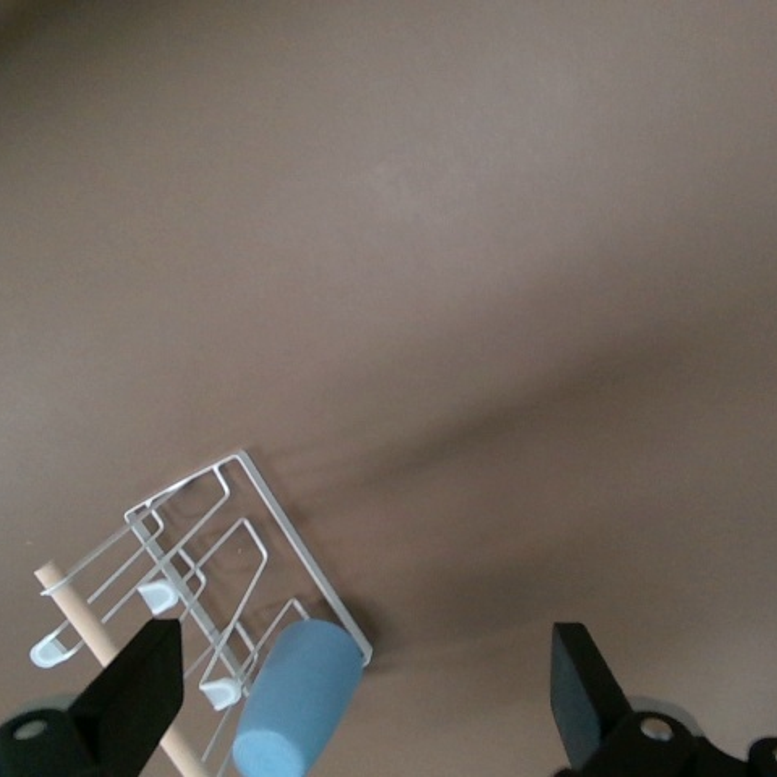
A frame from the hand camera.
To land the fingertips on the cup near (x=297, y=700), translate the gripper 7 cm left, 17 cm down and 26 cm forward.
The distance from the fingertips to the rack near (x=251, y=560) is 43 cm.
